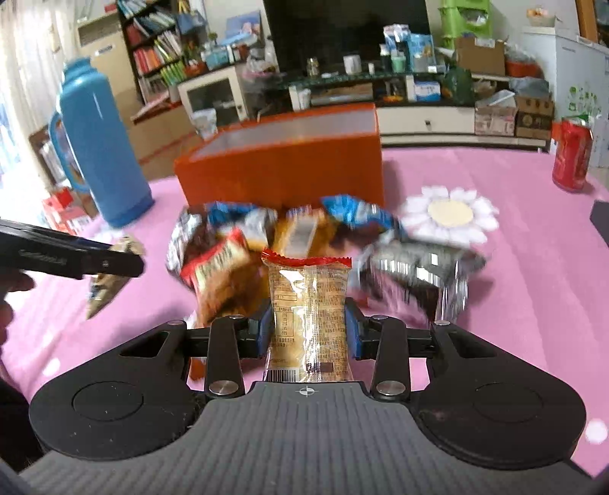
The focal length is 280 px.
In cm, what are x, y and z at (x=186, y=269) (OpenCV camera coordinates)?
(-13.7, 3.2, 28.8)

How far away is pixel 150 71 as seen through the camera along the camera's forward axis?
178.5 centimetres

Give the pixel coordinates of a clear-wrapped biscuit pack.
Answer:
[308,316]

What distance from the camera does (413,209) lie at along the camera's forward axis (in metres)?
0.342

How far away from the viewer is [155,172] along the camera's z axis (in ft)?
4.601

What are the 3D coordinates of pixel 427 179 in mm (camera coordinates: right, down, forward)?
(176, -93, 401)

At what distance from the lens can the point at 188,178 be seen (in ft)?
1.219

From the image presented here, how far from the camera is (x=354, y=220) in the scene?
0.280 m

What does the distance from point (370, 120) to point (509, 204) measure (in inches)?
10.06

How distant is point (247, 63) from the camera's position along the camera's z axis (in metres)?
1.568

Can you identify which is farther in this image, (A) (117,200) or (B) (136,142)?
(B) (136,142)

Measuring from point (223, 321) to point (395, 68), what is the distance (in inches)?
65.58

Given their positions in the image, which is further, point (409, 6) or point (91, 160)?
point (409, 6)

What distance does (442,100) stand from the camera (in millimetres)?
1294

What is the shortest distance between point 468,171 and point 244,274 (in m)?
0.380

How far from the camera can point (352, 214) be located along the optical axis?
0.933 ft

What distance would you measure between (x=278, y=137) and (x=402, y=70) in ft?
4.157
